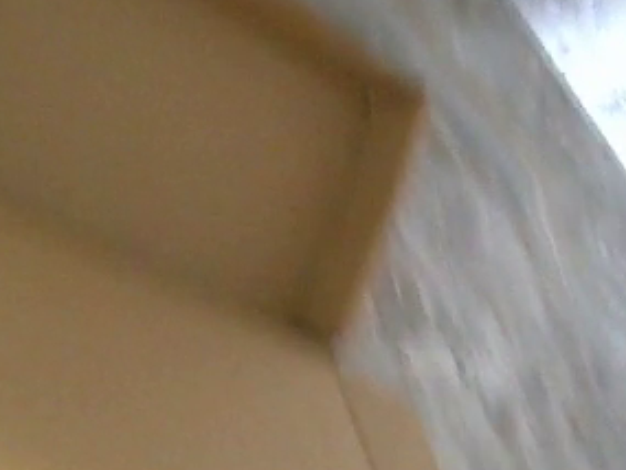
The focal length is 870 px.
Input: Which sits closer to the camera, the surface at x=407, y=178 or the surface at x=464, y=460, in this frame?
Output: surface at x=407, y=178
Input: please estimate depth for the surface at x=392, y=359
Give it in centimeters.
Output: 58.2
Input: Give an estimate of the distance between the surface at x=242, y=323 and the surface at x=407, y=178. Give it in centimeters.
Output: 13.6
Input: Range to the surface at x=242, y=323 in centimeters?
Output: 47.9
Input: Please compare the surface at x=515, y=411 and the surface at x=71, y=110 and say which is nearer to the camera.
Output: surface at x=71, y=110
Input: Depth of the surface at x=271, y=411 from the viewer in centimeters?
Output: 41.3
